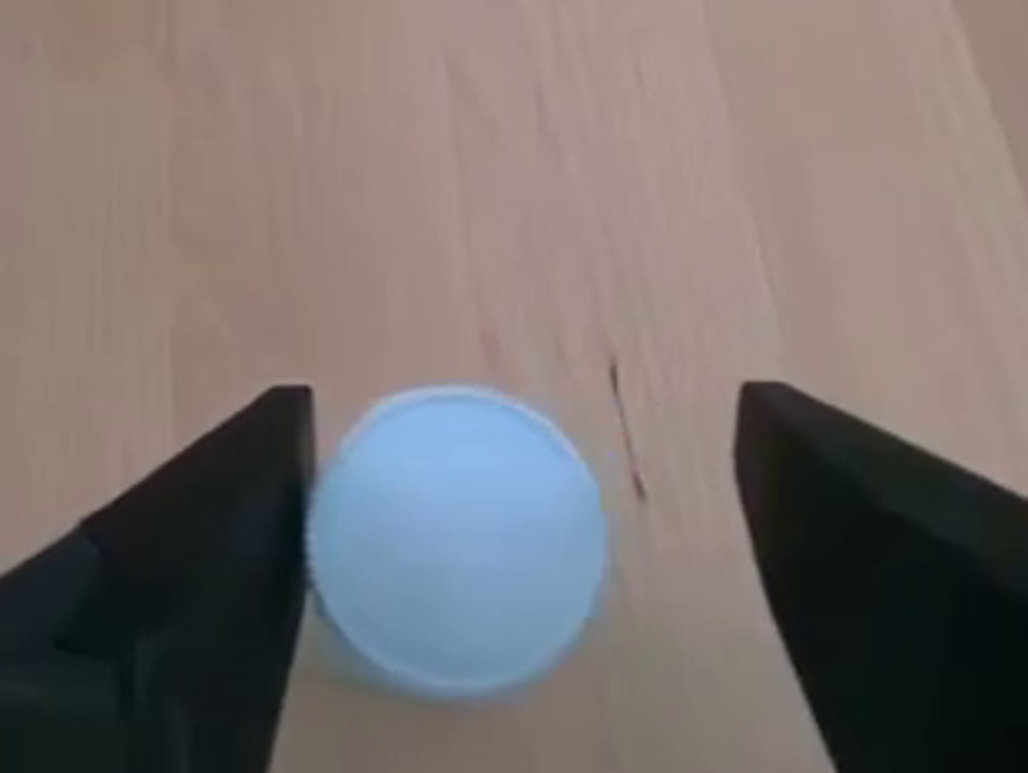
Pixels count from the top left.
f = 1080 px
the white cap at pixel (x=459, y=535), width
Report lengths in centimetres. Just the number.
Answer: 2.6
